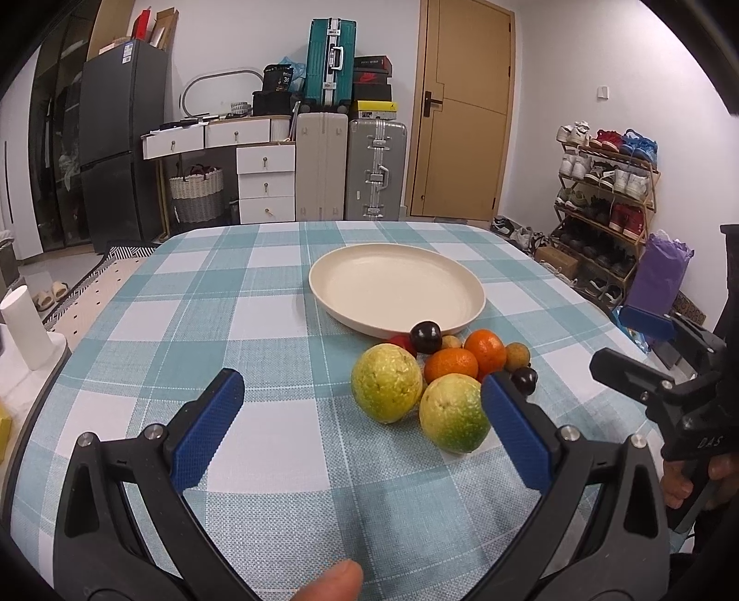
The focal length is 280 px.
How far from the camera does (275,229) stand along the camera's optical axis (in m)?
0.602

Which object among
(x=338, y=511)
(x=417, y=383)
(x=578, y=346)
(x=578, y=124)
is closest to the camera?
(x=338, y=511)

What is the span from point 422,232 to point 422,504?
57.9cm

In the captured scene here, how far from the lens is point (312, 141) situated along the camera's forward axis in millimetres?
1666

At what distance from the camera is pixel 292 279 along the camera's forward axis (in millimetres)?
414

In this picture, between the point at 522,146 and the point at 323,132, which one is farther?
the point at 522,146

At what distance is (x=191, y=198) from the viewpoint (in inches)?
65.58

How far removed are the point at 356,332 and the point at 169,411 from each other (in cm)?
21.7

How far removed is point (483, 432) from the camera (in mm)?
167

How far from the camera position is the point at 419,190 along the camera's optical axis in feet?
8.487

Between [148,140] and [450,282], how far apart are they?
211.3 centimetres

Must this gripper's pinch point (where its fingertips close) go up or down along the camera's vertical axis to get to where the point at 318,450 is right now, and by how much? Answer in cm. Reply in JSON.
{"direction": "down", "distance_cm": 8.7}

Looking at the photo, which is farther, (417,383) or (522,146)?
(522,146)

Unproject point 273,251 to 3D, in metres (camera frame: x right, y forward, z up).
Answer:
(-0.161, 0.497, 0.070)

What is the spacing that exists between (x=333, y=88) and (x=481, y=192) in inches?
77.31

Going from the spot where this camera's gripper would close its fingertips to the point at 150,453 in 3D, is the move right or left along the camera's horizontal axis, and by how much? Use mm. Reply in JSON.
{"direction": "left", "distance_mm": 56}

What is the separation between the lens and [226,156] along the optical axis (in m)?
1.774

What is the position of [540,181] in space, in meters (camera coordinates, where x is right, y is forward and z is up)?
(1.749, 2.241, 1.067)

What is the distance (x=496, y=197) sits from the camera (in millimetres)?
2786

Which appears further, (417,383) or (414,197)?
(414,197)

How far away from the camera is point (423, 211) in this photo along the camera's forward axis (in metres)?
2.721

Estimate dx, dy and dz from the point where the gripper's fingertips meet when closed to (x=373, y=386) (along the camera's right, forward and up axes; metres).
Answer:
(0.009, 0.065, -0.034)

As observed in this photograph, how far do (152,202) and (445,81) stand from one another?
2625 millimetres

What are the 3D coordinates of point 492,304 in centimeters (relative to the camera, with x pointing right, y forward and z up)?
(19.4, 39.1, -2.1)

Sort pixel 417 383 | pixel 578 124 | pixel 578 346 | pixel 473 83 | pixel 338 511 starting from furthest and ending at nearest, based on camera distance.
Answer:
pixel 473 83
pixel 578 124
pixel 578 346
pixel 417 383
pixel 338 511

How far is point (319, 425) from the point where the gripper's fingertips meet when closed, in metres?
0.114

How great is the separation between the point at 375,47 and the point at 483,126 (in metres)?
1.324
